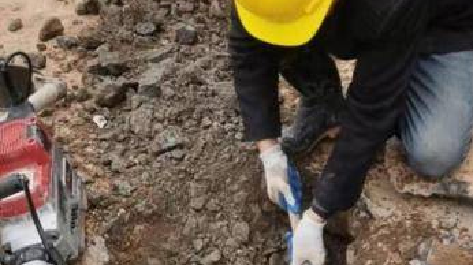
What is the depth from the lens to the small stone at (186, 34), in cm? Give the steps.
Opposite edges: (175, 35), (198, 35)
Physical size parallel to the image plane ≈ 10.6 cm
Apparent size = 198 - 175 = 23 px
Focal length ≈ 850 px
Distance from the camera = focal length * physical size / apparent size = 850 * 10.6 / 23 = 391.7 cm
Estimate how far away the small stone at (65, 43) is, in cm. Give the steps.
Opposite edges: (55, 42), (79, 42)
Physical size parallel to the image plane ≈ 11.0 cm
Apparent size = 79 - 55 = 24 px
Distance from the camera = focal length * physical size / apparent size = 850 * 11.0 / 24 = 389.6 cm
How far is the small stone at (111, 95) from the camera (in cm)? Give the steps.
Opposite edges: (96, 93), (126, 93)
Physical size parallel to the image plane ≈ 12.7 cm
Apparent size = 126 - 96 = 30 px
Distance from the camera = focal length * physical size / apparent size = 850 * 12.7 / 30 = 359.8 cm
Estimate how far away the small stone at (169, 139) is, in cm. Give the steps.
Opposite edges: (151, 149), (183, 137)
Physical size parallel to the image plane ≈ 13.6 cm
Apparent size = sqrt((183 - 151)^2 + (149 - 137)^2) = 34 px
Distance from the camera = focal length * physical size / apparent size = 850 * 13.6 / 34 = 340.0 cm
